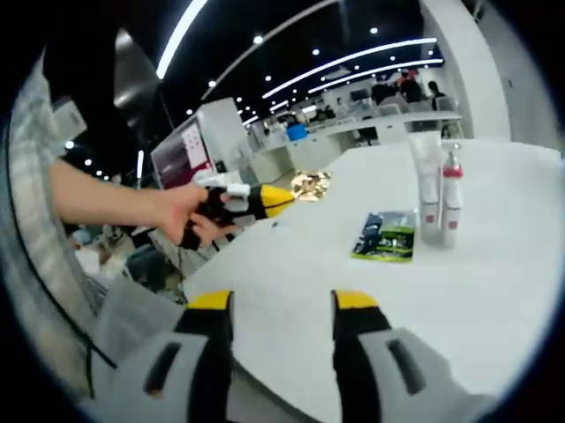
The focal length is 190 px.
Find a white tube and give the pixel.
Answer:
[428, 189]

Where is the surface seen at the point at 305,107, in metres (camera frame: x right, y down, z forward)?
(0.721, -3.215, 5.101)

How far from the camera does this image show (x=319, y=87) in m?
4.880

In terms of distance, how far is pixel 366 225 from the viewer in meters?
0.375

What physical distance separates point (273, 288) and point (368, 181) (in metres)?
0.459

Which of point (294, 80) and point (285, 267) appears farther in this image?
point (294, 80)

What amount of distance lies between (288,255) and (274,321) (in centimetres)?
16.4

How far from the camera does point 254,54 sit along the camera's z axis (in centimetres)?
278.6

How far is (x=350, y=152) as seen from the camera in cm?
103.4

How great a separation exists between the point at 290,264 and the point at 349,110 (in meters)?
5.897

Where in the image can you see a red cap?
(452, 174)

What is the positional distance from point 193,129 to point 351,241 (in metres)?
0.603

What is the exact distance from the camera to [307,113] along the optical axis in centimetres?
499.7

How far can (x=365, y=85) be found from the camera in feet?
13.916

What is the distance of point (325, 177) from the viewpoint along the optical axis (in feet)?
0.842

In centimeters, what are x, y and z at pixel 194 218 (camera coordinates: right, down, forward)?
(-13.3, 1.2, 25.7)

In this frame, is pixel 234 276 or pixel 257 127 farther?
pixel 257 127

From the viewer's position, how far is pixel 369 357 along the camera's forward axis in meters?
0.040

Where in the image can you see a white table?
(494,291)

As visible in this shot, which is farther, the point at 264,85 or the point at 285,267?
the point at 264,85
